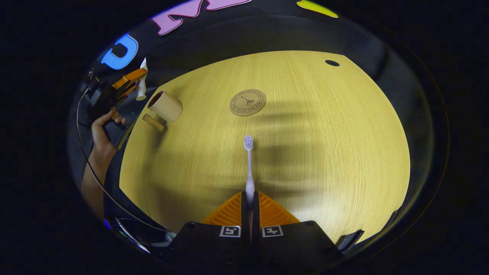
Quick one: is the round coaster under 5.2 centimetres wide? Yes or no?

No

